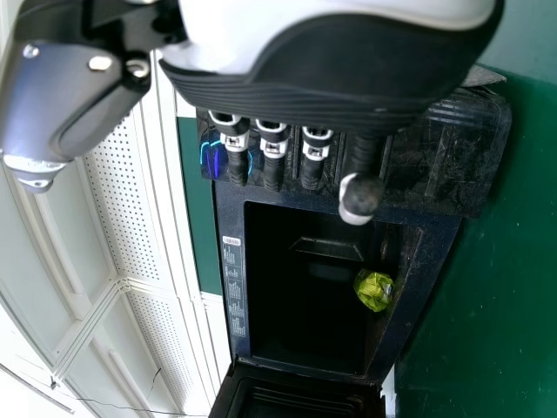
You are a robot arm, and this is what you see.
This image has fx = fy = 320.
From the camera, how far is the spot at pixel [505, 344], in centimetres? It's 20.9 cm away.
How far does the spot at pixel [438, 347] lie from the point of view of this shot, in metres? I'd say 0.342 m.
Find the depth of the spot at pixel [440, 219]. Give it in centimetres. 27.9 cm, roughly.
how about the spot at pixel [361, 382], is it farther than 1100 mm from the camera no
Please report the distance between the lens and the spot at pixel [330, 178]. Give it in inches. 9.7 in from the camera.
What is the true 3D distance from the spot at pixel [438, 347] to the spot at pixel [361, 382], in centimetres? approx 17.8 cm
